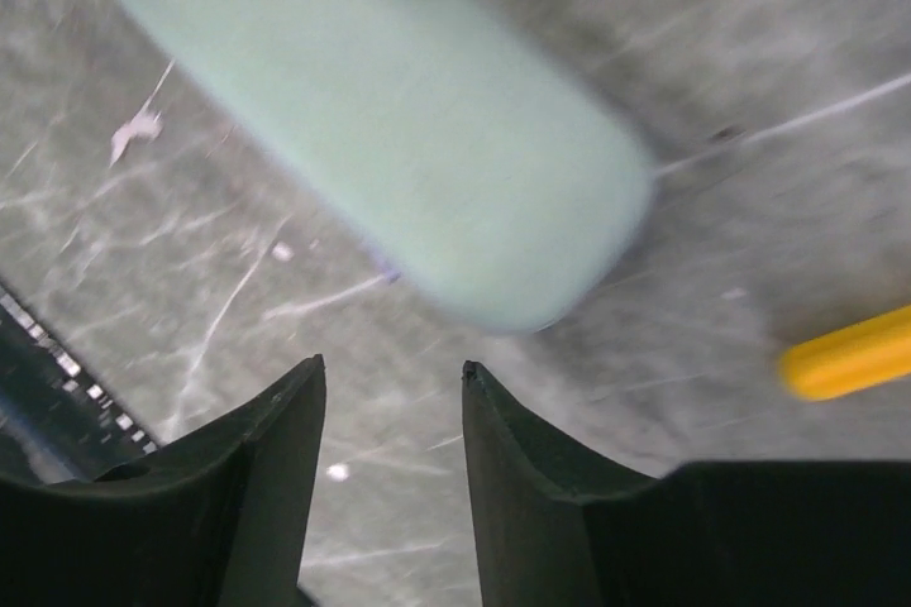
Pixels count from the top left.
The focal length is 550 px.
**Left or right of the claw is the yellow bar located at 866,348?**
right

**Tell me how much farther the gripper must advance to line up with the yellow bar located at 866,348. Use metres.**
About 0.015 metres.

